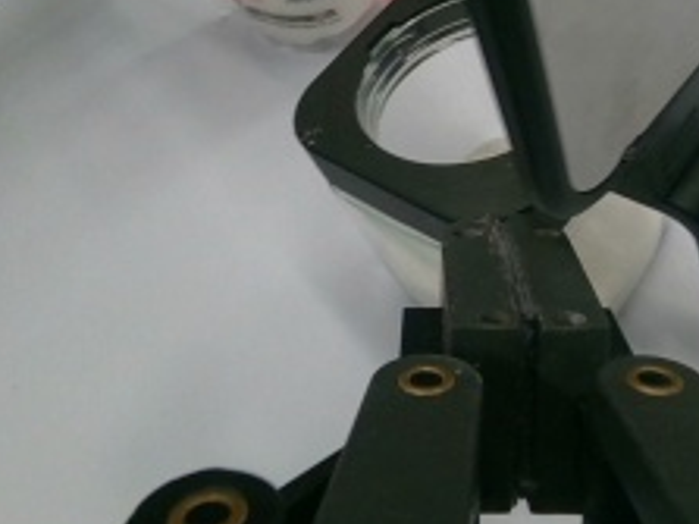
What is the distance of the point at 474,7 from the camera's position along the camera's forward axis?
0.073 m

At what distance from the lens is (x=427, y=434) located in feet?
0.213

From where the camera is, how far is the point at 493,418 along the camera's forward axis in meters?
0.081

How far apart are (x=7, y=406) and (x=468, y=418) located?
0.256 metres

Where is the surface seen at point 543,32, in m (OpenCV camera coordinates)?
(0.022, -0.026, 0.075)

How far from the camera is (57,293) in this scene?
0.301 meters

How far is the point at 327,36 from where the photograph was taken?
0.299 m

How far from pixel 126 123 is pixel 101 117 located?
0.065 ft

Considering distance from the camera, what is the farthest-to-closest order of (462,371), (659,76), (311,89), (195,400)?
(195,400), (311,89), (659,76), (462,371)

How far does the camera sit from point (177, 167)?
1.029 feet

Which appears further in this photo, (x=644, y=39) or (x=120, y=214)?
(x=120, y=214)

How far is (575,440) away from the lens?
3.09 inches

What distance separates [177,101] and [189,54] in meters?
0.032

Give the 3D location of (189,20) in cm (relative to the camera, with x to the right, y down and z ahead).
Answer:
(-8.4, -13.0, 37.5)

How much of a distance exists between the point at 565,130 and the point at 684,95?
0.041m

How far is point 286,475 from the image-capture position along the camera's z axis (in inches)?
8.35

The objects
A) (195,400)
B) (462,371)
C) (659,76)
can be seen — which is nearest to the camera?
(462,371)

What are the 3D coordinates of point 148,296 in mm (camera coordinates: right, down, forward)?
(-76, 13, 278)

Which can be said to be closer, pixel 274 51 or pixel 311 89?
pixel 311 89

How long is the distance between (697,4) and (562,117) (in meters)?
0.038

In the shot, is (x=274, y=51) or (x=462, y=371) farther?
(x=274, y=51)

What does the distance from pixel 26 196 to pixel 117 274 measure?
8.9 centimetres

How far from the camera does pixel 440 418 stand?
0.067 m
